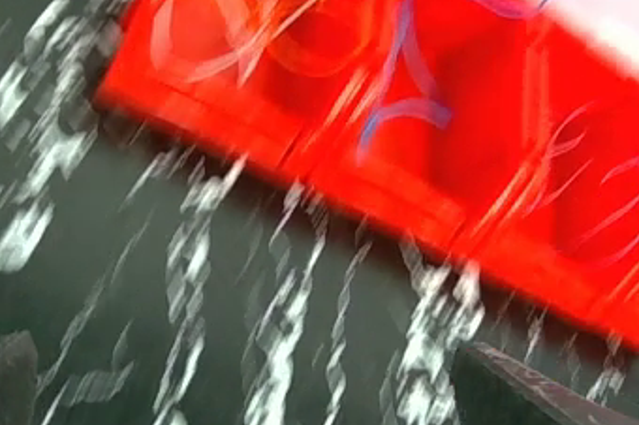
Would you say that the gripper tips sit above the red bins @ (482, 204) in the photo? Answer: no
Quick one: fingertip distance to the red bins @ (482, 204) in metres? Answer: 0.331
